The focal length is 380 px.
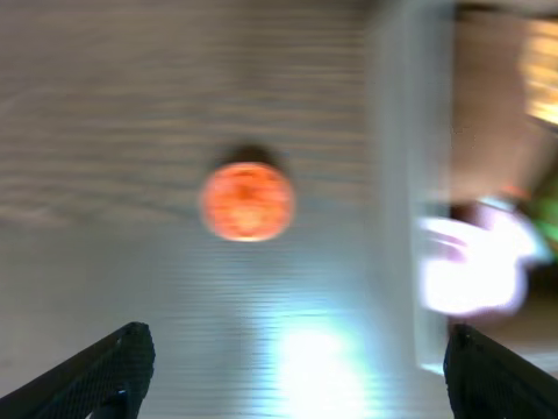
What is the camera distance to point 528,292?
9.36 inches

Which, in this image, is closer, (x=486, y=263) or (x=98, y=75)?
(x=486, y=263)

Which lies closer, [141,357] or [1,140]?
[141,357]

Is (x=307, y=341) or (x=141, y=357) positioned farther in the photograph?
(x=307, y=341)

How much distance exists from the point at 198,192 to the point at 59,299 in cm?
13.1

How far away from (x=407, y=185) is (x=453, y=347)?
0.642 ft

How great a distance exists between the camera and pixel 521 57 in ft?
0.600

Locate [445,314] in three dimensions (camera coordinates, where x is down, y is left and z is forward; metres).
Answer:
(0.056, -0.089, 0.198)

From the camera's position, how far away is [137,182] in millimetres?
266

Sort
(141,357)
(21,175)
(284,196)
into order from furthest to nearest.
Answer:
1. (21,175)
2. (284,196)
3. (141,357)

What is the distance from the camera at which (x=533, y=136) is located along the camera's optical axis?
0.647 feet

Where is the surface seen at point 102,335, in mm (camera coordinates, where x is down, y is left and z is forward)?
(94, 132, 285)

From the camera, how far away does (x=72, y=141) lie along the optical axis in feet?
0.857

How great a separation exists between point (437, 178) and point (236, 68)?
5.85 inches

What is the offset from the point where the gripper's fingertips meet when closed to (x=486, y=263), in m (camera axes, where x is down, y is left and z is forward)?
(-0.005, -0.107, 0.099)

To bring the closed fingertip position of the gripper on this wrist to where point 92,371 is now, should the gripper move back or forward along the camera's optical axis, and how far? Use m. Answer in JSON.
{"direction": "back", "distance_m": 0.021}

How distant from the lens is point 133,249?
0.899 feet

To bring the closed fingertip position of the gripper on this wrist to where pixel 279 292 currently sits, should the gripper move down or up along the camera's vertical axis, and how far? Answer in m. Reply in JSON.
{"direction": "down", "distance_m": 0.028}

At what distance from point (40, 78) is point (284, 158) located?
6.73 inches

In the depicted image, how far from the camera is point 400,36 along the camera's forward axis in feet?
0.820

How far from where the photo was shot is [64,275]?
27.7 cm

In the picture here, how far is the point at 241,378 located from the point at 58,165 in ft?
0.669

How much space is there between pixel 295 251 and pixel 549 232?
16.5cm

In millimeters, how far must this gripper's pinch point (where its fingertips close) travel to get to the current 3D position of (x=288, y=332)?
199

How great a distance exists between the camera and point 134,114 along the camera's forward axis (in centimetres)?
25.8

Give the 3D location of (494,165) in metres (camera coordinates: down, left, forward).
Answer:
(-0.023, -0.113, 0.192)

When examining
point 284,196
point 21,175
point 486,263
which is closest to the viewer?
point 486,263
